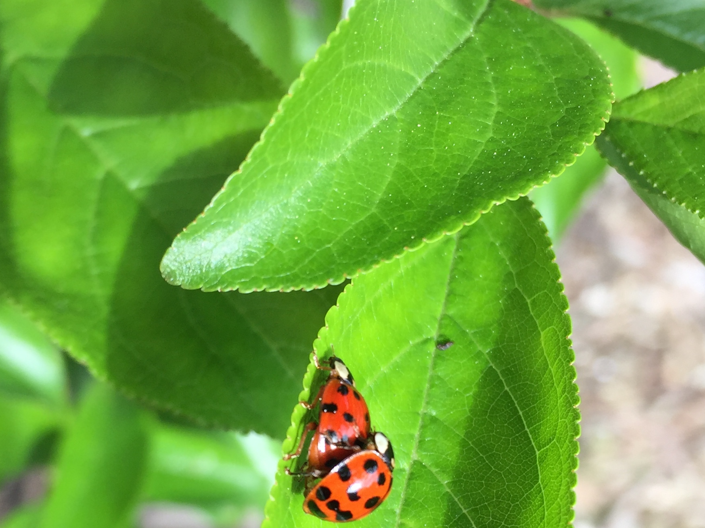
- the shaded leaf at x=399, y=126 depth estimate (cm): 8
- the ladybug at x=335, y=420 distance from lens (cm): 9
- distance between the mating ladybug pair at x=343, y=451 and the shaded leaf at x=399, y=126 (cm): 2
